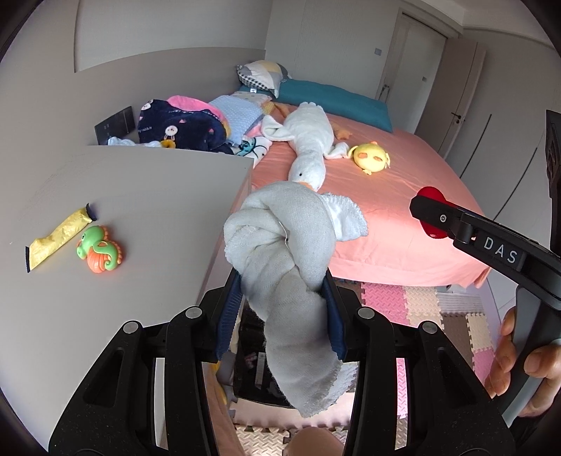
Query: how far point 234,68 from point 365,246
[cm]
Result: 156.6
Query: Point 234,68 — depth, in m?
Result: 1.342
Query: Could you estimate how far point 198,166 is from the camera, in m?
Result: 0.351
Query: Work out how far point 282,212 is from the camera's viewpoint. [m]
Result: 0.098
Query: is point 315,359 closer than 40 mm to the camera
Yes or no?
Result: no
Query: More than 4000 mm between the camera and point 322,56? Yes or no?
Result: no
